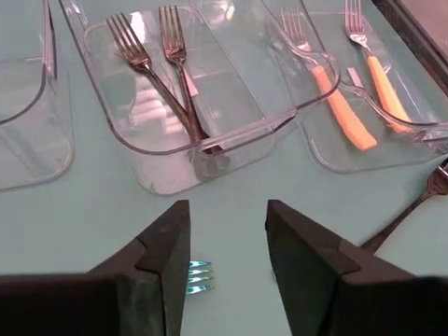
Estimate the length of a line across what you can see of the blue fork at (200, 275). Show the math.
Physical size ≈ 2.4 cm
Edges: (199, 292), (202, 261)
Size in the image = sqrt((202 - 199)^2 + (292 - 261)^2) = 31 px
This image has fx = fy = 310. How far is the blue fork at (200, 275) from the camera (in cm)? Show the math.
Depth = focal length * physical size / size in the image = 310 * 2.4 / 31 = 24.0 cm
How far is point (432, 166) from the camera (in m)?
0.316
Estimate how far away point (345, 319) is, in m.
0.061
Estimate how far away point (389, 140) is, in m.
0.325
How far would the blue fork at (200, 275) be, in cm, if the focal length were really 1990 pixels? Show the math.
Depth = focal length * physical size / size in the image = 1990 * 2.4 / 31 = 154.1 cm
